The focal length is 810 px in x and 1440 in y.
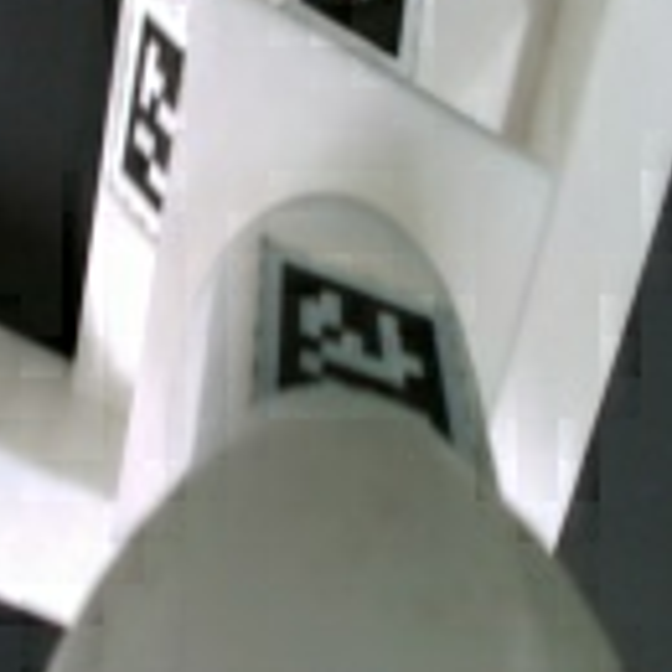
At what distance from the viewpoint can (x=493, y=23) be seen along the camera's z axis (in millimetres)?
167

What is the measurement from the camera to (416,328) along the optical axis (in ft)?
0.34

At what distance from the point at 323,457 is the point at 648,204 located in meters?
0.12

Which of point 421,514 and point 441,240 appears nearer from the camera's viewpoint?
point 421,514

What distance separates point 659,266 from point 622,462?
3.1 cm

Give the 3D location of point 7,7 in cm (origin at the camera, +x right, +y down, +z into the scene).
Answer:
(-6.9, -3.9, 17.4)

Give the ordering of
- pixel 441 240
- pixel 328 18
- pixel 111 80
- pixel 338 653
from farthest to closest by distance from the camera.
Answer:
pixel 111 80 > pixel 328 18 > pixel 441 240 > pixel 338 653

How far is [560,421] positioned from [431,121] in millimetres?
66

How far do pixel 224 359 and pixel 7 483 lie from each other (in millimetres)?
91

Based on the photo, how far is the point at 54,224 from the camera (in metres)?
0.18

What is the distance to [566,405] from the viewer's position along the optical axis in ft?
0.56

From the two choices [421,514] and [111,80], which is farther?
[111,80]

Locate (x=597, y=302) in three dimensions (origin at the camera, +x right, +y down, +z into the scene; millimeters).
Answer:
(53, -4, 167)

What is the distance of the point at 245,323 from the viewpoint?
95 millimetres

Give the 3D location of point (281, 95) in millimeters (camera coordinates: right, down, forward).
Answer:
(-8, -20, 120)

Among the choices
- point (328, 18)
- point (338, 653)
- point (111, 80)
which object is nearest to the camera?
point (338, 653)

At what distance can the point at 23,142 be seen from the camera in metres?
0.18

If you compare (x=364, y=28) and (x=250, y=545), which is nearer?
(x=250, y=545)

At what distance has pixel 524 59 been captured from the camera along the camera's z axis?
172 mm

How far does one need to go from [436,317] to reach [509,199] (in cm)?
2.6

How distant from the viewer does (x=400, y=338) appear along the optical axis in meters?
0.10

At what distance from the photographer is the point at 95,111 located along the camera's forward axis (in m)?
0.18
